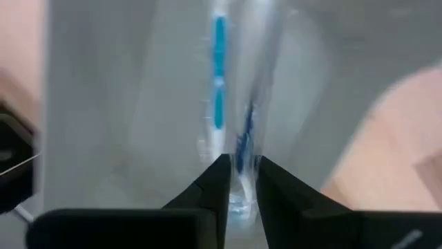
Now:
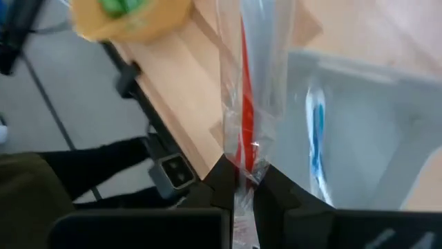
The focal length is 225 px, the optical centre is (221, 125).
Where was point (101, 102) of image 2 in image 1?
out of view
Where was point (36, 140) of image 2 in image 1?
out of view
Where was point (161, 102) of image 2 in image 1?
out of view
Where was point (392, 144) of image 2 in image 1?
[318, 83]
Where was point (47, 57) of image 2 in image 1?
out of view
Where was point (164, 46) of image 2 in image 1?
out of view
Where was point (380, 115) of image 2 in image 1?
[307, 38]
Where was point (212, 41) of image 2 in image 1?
out of view
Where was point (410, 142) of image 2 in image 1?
[340, 78]
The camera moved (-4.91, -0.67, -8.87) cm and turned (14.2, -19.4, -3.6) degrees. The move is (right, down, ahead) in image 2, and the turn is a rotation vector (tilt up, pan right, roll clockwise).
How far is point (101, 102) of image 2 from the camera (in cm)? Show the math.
Same point in image 1: out of view, so can't triangulate
Depth ≈ 160.3 cm
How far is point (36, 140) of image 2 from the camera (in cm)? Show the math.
Same point in image 1: out of view, so can't triangulate
Depth ≈ 204.9 cm
